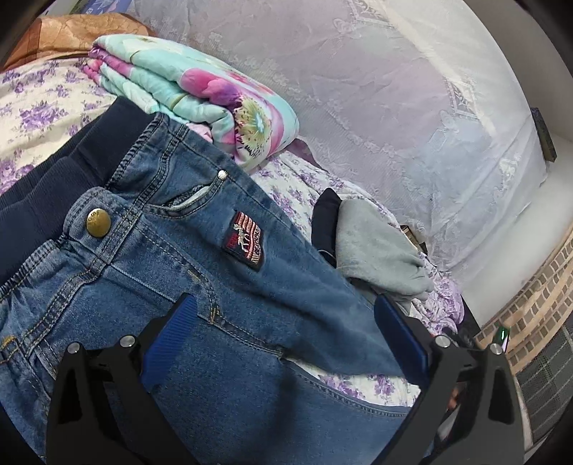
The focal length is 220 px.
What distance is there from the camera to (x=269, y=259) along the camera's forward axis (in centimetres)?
18.4

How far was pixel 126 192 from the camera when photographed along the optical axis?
12.5 centimetres

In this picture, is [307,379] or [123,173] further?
[307,379]

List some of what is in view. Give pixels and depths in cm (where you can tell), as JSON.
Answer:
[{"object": "folded floral blanket", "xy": [201, 93], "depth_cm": 22.9}, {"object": "white lace curtain", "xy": [394, 107]}, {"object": "floral bedsheet", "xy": [43, 104]}]

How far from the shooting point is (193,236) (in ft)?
0.484

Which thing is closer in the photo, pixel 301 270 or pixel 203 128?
pixel 301 270

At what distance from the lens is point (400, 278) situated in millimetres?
345

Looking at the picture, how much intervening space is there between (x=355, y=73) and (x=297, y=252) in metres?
0.602

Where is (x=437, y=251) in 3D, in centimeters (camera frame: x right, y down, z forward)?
(58.9, 6.3, 70.1)

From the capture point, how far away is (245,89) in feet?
0.979

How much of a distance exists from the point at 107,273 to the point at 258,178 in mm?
304

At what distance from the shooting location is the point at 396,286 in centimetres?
33.2

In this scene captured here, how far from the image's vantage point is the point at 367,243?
36.7 centimetres

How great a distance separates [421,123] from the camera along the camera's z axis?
53.4cm

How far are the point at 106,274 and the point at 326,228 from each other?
0.377 metres

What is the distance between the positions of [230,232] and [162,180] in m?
0.069

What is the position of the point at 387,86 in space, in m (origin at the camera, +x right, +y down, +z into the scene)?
(0.314, -0.453, 0.504)

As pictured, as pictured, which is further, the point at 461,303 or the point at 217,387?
the point at 461,303
